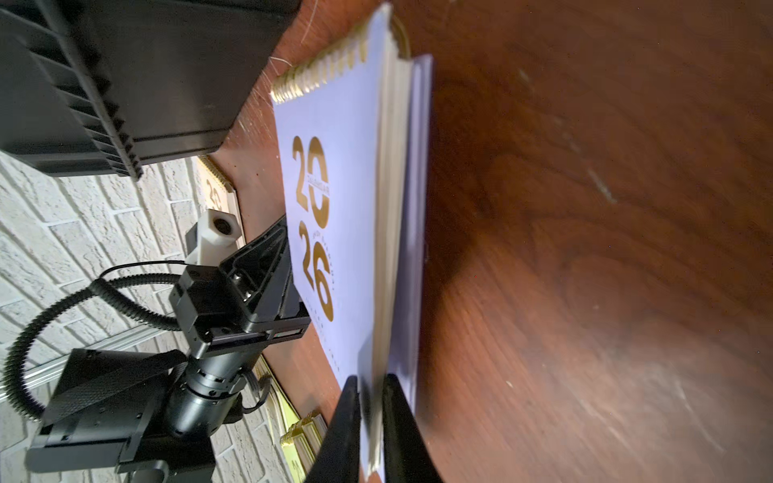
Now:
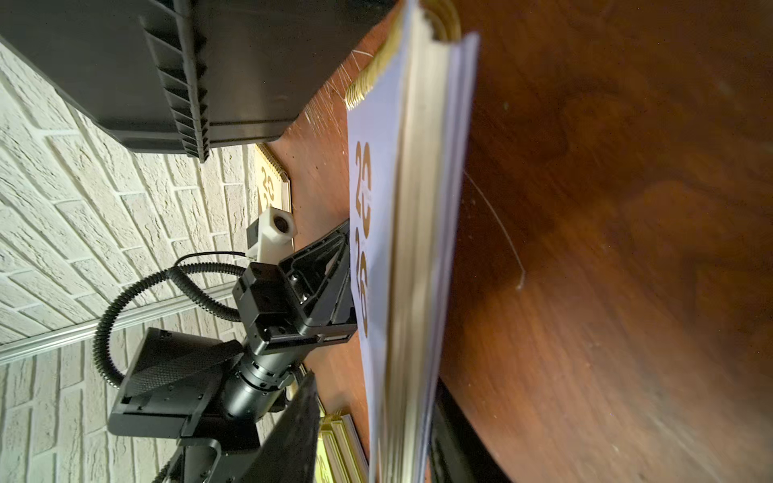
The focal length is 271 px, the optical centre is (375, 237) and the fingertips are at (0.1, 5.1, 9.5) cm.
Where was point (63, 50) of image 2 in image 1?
out of view
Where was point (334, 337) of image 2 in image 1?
[286, 332]
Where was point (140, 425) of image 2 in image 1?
[68, 457]
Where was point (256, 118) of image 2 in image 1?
[188, 129]
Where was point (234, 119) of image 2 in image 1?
[163, 132]
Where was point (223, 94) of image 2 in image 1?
[143, 108]
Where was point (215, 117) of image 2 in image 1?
[137, 132]
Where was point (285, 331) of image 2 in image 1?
[230, 331]
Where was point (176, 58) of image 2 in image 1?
[70, 75]
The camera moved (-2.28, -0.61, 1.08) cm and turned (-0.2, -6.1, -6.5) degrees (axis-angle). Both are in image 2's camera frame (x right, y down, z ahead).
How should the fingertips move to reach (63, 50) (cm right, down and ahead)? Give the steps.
In image 1: out of view, so can't triangulate
Depth by eye: about 12.4 cm
Right of the camera: about -14.3 cm
Down from the camera: about -8.1 cm
From the fingertips = (right, down, depth) - fingertips = (-14.3, -8.1, 12.4) - (0.1, 5.1, 9.5) = (-14.4, -13.2, 2.9) cm
Between the fingers? no
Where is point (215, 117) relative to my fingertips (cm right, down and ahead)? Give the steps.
In image 1: (137, 132)
Lens distortion: small
Corrected for the turn = (137, 132) rotated by (0.2, 6.1, 6.5) degrees = (196, 117)
Disparity in x = 196 - 215 = -19 px
Pixels from centre = 196 - 375 = -179 px
Depth = (focal length * move right - pixels from centre * move ahead) / disparity = (271 * (-2.28) - (-179) * 1.08) / (-19) = (-617.88 - (-193.32)) / (-19) = -424.56 / (-19) = 22.3 cm
Right of the camera: about -13.1 cm
Down from the camera: about -9.2 cm
From the fingertips = (right, down, depth) - fingertips = (-13.1, -9.2, 22.3) - (0.1, 5.1, 9.5) = (-13.2, -14.3, 12.8) cm
Between the fingers? no
